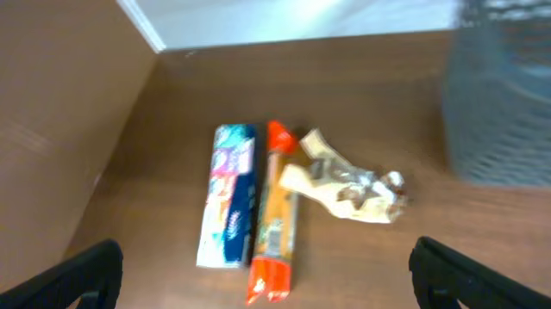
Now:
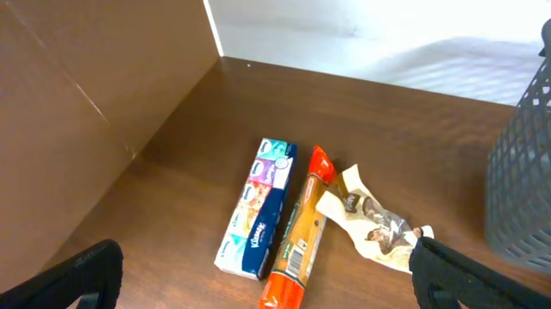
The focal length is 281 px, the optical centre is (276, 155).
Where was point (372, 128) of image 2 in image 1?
[325, 87]
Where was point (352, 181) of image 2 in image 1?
[315, 145]
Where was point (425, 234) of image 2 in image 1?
[394, 180]
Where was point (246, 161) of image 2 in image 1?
[207, 154]
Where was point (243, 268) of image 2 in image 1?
[227, 260]
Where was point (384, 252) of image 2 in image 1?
[357, 208]
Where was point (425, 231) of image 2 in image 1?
[393, 177]
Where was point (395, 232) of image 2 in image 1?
[366, 186]
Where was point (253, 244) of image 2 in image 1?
[230, 235]
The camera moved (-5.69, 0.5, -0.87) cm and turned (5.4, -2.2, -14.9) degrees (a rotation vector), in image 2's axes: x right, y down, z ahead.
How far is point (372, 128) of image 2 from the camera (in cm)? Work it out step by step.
In image 1: (325, 87)
Lens distortion: small
Without the rotation = (325, 87) rotated by (-5.4, 2.2, 14.9) degrees = (348, 130)
Parallax in x = 348 - 372 = -24 px
Pixels from centre = 348 - 276 = 72 px
Depth = (focal length * move right - pixels from centre * move ahead) / parallax = (281 * (-5.69) - 72 * (-0.87)) / (-24) = (-1598.89 - (-62.64)) / (-24) = -1536.25 / (-24) = 64.0 cm
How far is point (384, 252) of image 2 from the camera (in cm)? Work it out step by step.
In image 1: (357, 208)
Lens distortion: small
Without the rotation = (357, 208) rotated by (-5.4, 2.2, 14.9) degrees = (350, 258)
Parallax in x = 350 - 384 = -34 px
Pixels from centre = 350 - 276 = 74 px
Depth = (focal length * move right - pixels from centre * move ahead) / parallax = (281 * (-5.69) - 74 * (-0.87)) / (-34) = (-1598.89 - (-64.38)) / (-34) = -1534.51 / (-34) = 45.1 cm
